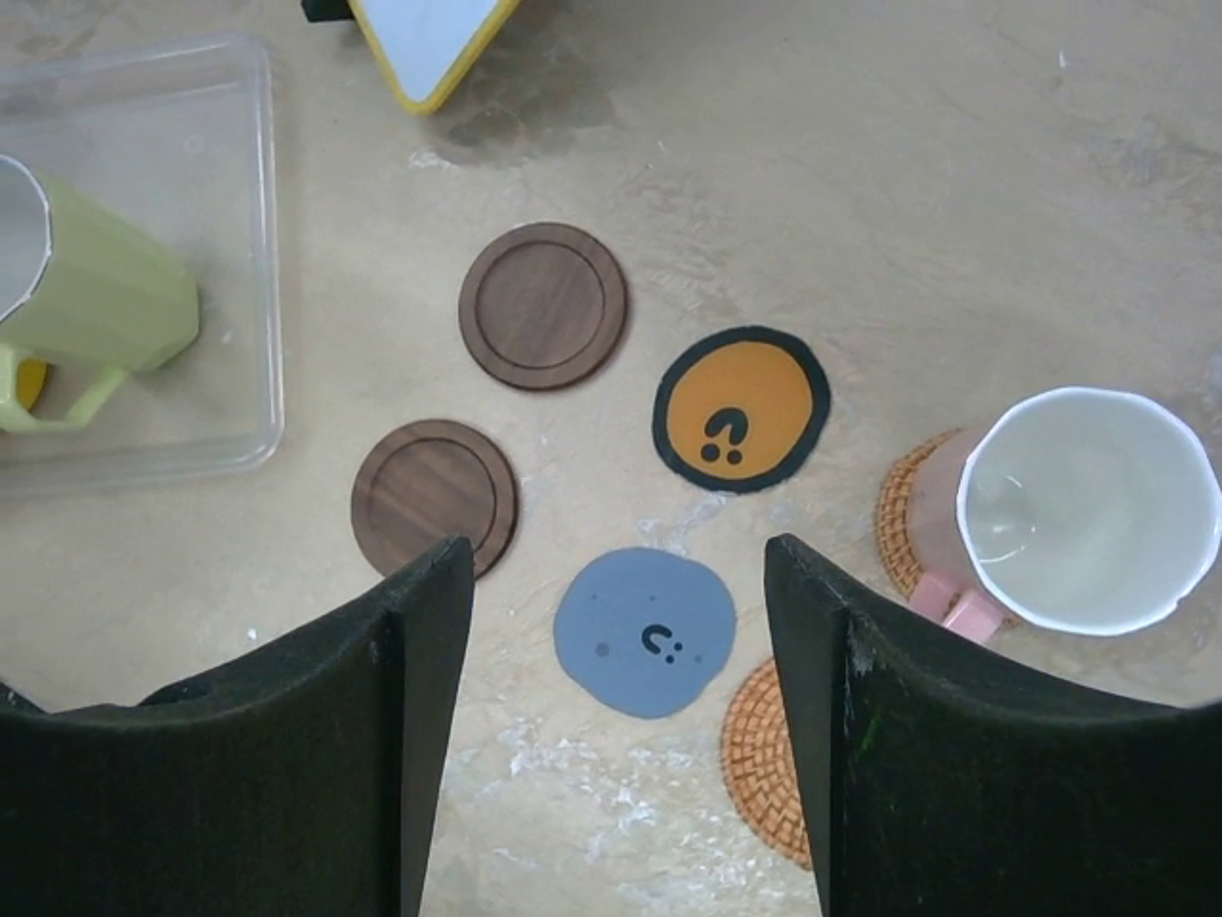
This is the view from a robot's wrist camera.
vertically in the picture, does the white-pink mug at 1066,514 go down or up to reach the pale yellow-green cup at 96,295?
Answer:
Up
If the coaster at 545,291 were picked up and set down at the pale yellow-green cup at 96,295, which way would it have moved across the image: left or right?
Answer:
Left
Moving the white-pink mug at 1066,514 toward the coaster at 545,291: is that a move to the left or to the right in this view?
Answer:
Left
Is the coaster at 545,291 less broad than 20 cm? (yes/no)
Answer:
Yes
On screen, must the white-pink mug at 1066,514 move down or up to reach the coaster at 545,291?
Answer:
Up
